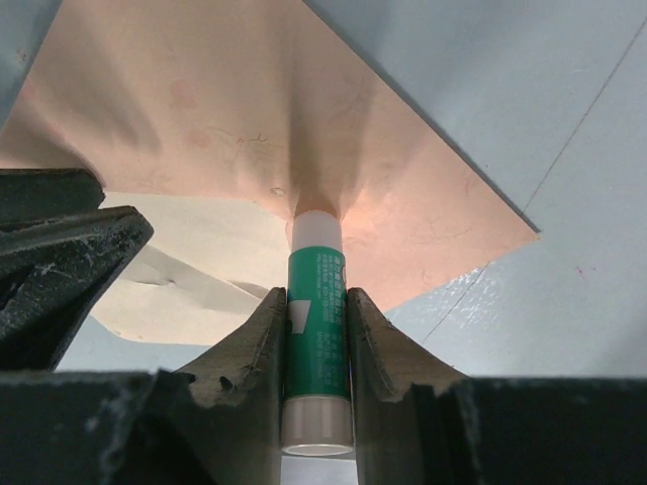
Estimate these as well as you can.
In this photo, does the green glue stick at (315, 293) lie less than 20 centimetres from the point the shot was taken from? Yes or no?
Yes
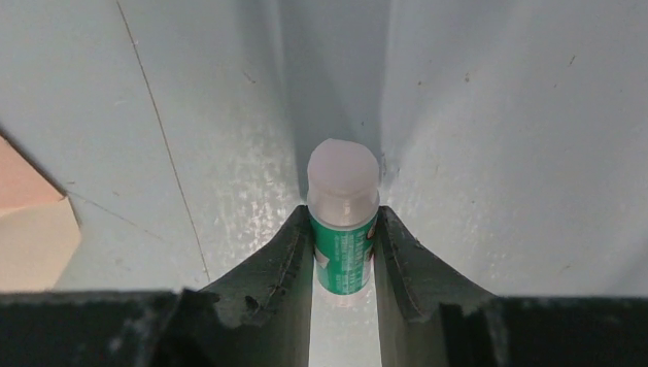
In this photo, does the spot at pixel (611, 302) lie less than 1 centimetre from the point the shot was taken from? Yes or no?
No
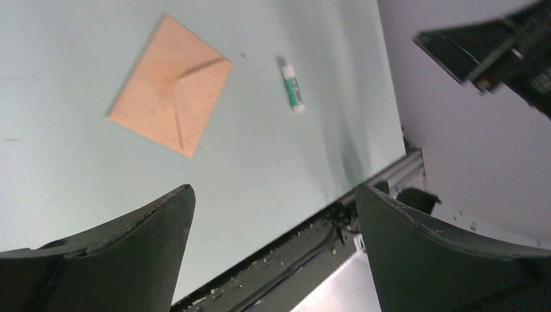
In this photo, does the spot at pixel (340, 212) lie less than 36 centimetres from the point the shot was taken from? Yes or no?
No
